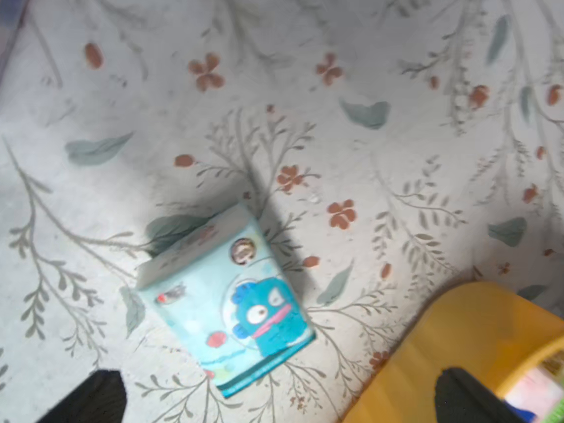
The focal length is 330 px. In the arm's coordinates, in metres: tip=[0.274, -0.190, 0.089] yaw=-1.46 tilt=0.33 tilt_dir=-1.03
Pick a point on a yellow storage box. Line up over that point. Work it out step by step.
Yellow storage box: at (467, 312)
Where the gripper would land: (239, 286)
Offset right in the picture ≈ 0.127 m
Offset up in the picture ≈ -0.039 m
Picture right, in the arm's axes = (cos(yaw), sin(yaw)) = (cos(-1.46), sin(-1.46)) = (0.111, -0.994)
Picture up, in the arm's axes = (-sin(yaw), cos(yaw)) = (0.994, 0.111)
Move = offset right · picture right + offset up · picture up = 0.127 · (0.111, -0.994) + (-0.039) · (0.994, 0.111) = (-0.025, -0.131) m
New position = tip + move = (0.274, -0.190) + (-0.025, -0.131) = (0.249, -0.321) m
Length of the move = √((-0.025)² + (-0.131)²) = 0.133 m
Lined up already (within 0.02 m)? 0.133 ≥ 0.02, so no
